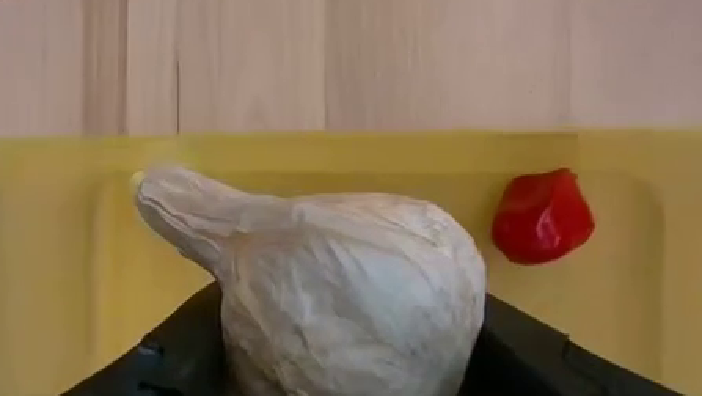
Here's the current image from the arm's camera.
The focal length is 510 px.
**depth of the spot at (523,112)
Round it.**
~0.21 meters

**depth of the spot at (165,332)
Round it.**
~0.07 meters

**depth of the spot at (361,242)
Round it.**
~0.08 meters

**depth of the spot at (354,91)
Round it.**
~0.22 meters

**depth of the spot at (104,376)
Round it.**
~0.06 meters

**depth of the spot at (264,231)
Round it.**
~0.09 meters

